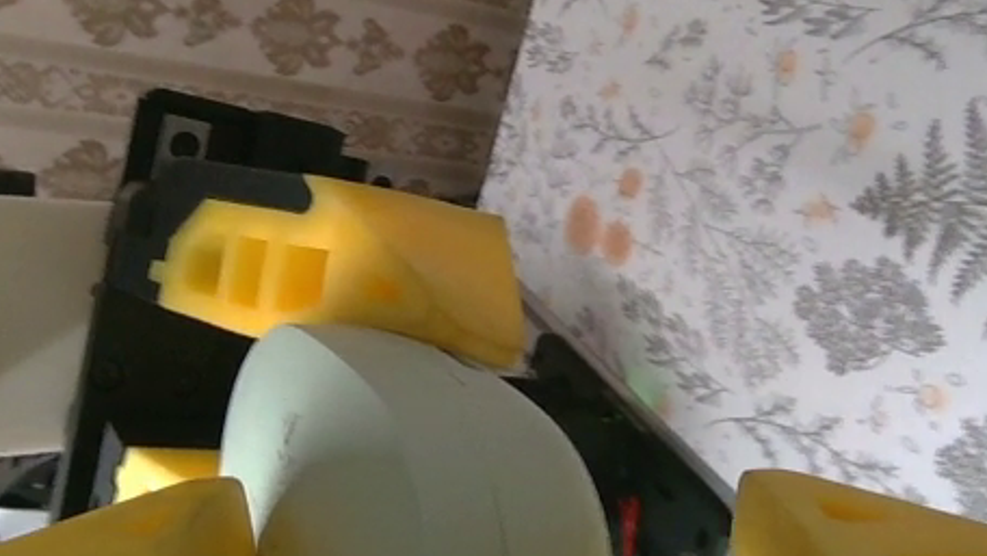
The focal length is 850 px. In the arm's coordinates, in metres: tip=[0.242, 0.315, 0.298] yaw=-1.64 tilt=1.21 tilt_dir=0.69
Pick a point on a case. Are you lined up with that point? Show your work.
Case: pixel (433, 537)
Where the gripper would land, going straight down: (493, 511)
Error right in the picture ≈ 0.014 m, ignoring height (the point only appears left of the landing spot because of the viewpoint)
Error up in the picture ≈ -0.001 m
Picture right, in the arm's axes = (cos(yaw), sin(yaw)) = (cos(-1.64), sin(-1.64)) = (-0.069, -0.998)
Picture up, in the arm's axes = (-sin(yaw), cos(yaw)) = (0.998, -0.069)
Move = error right × picture right + error up × picture up = 0.014 × (-0.069, -0.998) + (-0.001) × (0.998, -0.069) = (-0.002, -0.014) m
Goal = tip + move = (0.242, 0.315) + (-0.002, -0.014) = (0.240, 0.301) m
Distance to move = √((-0.002)² + (-0.014)²) = 0.014 m
Lined up (within 0.02 m)? 0.014 < 0.02, so yes
